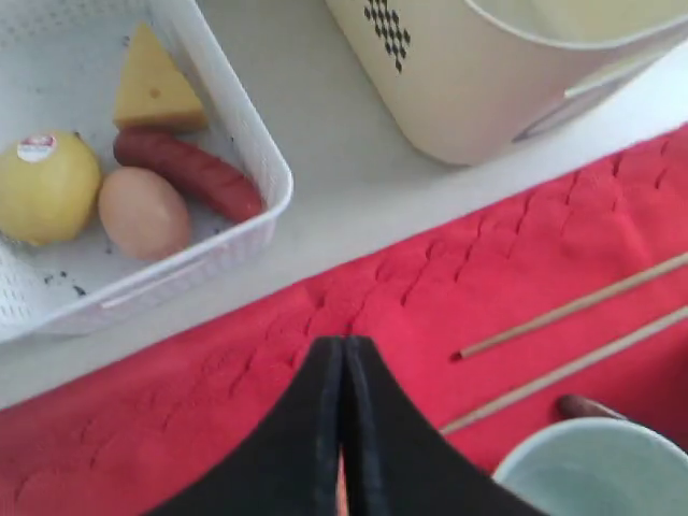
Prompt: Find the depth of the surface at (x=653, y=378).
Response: 12.3 inches

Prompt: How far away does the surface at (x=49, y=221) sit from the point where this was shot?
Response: 10.6 inches

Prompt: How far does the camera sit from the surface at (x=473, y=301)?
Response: 12.3 inches

